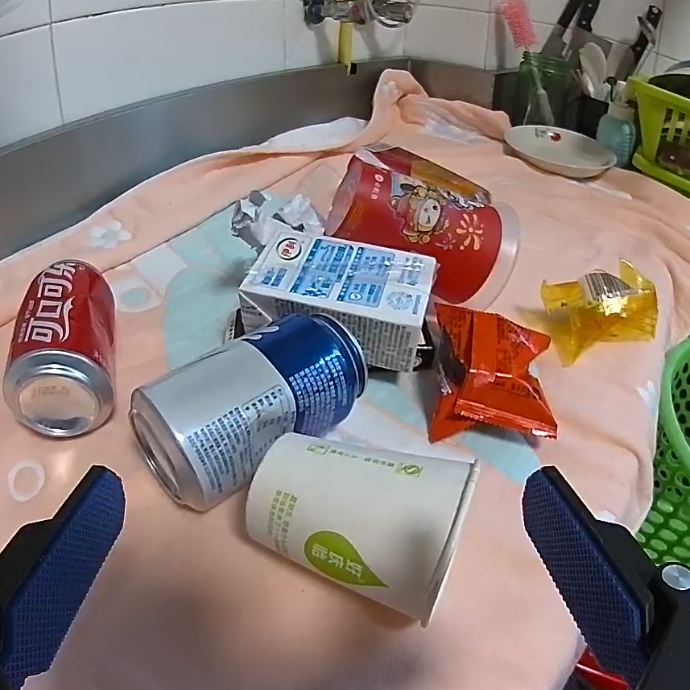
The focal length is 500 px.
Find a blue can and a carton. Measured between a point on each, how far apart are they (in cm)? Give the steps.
Blue can: pixel (240, 407), depth ≈ 21.1 cm
Carton: pixel (336, 303), depth ≈ 27.6 cm
Difference across the image ≈ 6.5 cm
Depth difference = 27.6 - 21.1 = 6.5 cm
Straight-line distance = √(difference across the image² + depth difference²) = √(6.5² + 6.5²) = 9.2 cm
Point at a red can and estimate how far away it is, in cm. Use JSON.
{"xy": [63, 347], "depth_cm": 23.4}
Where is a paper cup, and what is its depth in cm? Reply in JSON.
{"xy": [361, 524], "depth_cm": 17.2}
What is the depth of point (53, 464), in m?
0.247
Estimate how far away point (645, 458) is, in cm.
26.1
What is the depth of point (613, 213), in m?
0.530
